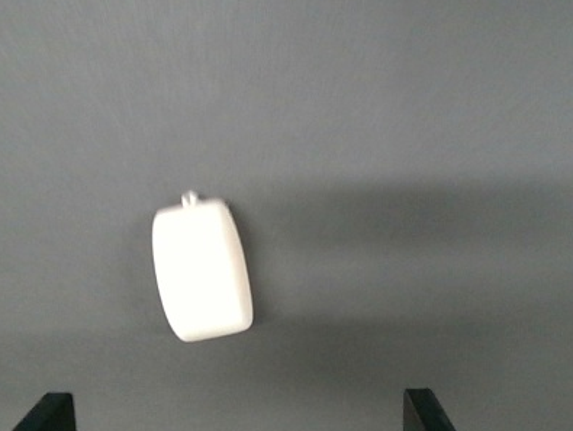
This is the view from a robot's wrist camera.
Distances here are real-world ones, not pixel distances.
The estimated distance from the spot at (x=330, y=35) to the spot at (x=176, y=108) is 8 centimetres.
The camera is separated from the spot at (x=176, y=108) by 26 centimetres.
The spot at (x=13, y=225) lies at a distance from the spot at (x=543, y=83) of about 26 centimetres.
